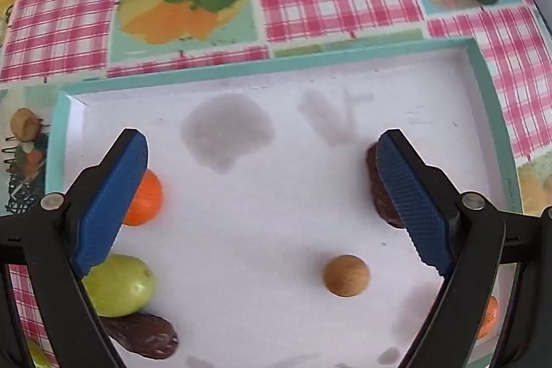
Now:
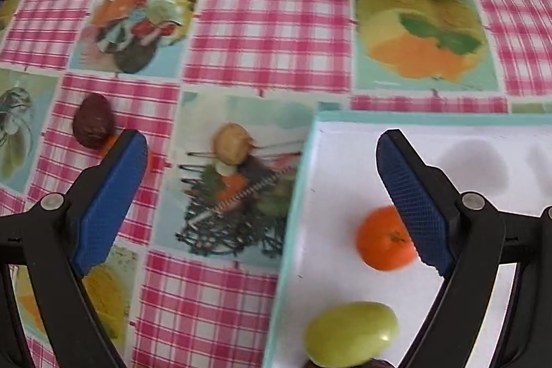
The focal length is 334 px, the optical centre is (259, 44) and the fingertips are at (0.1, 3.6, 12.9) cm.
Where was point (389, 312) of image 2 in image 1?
[138, 264]
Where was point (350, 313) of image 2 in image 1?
[103, 270]
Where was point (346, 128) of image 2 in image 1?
[103, 98]
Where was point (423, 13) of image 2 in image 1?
out of view
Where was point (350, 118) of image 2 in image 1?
[98, 89]
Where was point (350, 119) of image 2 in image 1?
[98, 90]
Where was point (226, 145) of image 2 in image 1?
[16, 126]
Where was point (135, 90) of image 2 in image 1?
out of view
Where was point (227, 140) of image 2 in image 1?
[16, 122]
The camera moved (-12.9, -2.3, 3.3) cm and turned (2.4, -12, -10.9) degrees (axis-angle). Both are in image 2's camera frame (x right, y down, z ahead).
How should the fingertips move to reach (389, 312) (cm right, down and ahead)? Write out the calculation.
Match in image 1: (138, 264)
Lens distortion: too large to triangulate
Depth by eye: about 12.0 cm
Right of the camera: about 6.7 cm
Down from the camera: about 13.8 cm
From the fingertips = (right, down, depth) - fingertips = (6.7, 13.8, 12.0) - (0.1, 3.6, 12.9) = (6.6, 10.2, -0.9) cm
Is that point where the fingertips would close? no
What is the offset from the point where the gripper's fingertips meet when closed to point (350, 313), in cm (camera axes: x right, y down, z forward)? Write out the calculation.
Match in image 1: (103, 270)
Lens distortion: too large to triangulate
Depth by eye: about 12.4 cm
Right of the camera: about 4.6 cm
Down from the camera: about 13.7 cm
From the fingertips = (right, down, depth) - fingertips = (4.6, 13.7, 12.4) - (0.1, 3.6, 12.9) = (4.5, 10.1, -0.5) cm
Is that point where the fingertips would close? no
